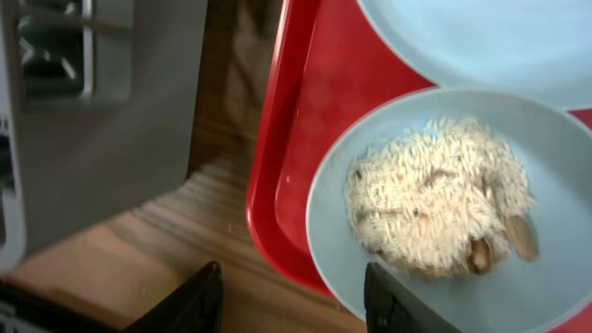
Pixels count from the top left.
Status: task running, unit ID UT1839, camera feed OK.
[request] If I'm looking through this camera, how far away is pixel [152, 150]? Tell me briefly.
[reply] About 16.4 cm.
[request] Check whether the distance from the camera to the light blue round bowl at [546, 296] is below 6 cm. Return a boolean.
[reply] False
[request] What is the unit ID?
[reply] The unit ID is UT1839.
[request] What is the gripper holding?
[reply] Nothing that can be seen.
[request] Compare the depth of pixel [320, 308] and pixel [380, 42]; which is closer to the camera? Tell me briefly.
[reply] Closer: pixel [380, 42]
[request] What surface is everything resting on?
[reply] Everything is resting on a brown wooden surface.
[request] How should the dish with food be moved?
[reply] Grip it by the rim and keep it level so the food doesn't slide or spill.
